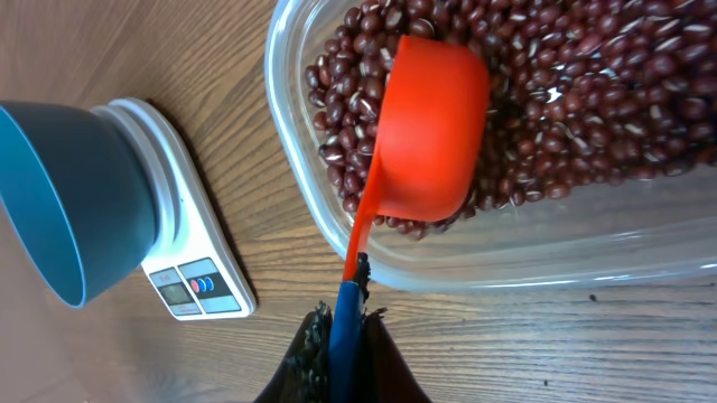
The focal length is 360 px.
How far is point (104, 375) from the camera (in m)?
0.739
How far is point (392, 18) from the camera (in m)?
0.128
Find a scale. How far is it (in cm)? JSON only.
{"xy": [191, 266], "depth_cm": 33.0}
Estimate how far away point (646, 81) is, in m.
0.110
